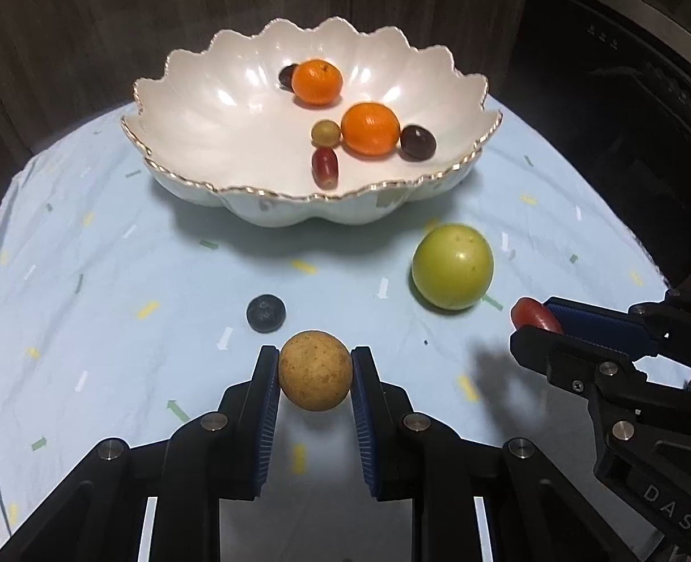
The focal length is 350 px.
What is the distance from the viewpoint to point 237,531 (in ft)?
0.424

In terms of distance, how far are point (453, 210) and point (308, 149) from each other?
0.405 ft

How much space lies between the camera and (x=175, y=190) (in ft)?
0.587

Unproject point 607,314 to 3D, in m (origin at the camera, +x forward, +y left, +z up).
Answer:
(0.113, -0.109, -0.015)

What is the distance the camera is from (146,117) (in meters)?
0.207

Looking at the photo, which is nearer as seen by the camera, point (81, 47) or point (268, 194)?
point (268, 194)

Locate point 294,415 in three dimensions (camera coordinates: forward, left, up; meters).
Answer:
(0.165, 0.025, -0.068)

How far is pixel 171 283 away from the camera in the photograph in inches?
7.77

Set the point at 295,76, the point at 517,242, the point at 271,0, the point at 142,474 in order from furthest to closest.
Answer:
the point at 271,0, the point at 295,76, the point at 517,242, the point at 142,474

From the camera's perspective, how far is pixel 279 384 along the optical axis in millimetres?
111

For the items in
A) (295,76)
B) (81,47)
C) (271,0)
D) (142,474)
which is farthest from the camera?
(271,0)

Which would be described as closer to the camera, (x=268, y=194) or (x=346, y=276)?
(x=268, y=194)

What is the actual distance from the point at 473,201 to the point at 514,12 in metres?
0.651

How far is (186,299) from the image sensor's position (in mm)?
193

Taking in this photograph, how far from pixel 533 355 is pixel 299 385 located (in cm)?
9.2

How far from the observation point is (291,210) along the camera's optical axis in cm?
16.9

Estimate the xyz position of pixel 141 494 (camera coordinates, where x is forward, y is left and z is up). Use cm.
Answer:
(6.2, 4.7, -5.2)

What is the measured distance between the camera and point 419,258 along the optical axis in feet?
0.622

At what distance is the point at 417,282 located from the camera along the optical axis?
195mm

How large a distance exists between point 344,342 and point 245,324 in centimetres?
5.6

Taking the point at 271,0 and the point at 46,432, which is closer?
the point at 46,432

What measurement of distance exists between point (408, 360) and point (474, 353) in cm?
4.0

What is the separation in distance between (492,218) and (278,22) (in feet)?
0.963
